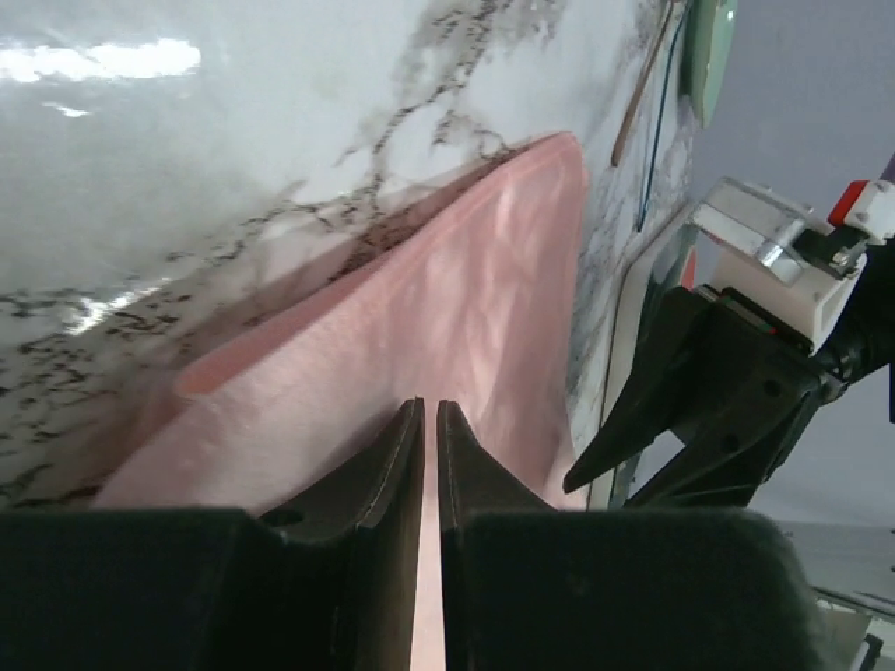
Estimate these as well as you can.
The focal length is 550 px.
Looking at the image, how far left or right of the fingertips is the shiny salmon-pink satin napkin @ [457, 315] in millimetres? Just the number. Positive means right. 9
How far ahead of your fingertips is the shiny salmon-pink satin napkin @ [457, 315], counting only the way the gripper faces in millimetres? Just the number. 40
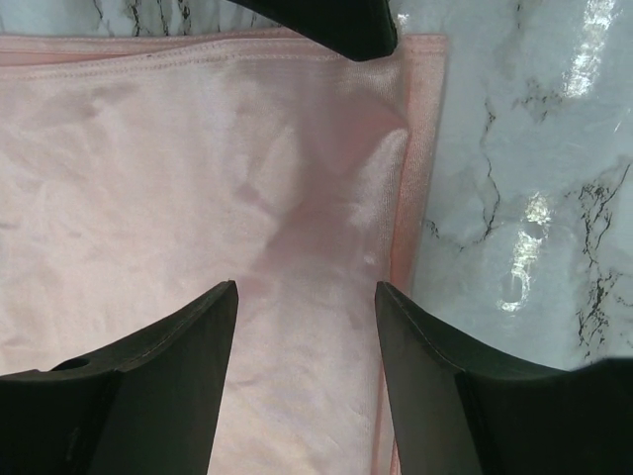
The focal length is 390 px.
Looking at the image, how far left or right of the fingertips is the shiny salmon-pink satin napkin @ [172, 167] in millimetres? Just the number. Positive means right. -66
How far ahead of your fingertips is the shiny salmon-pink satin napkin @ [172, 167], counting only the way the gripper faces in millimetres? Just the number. 69
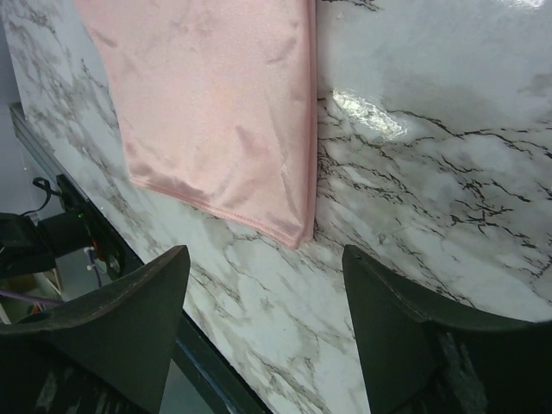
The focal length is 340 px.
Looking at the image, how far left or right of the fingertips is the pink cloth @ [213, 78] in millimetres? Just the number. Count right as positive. -39
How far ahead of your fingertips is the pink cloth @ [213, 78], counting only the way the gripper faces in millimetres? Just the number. 143
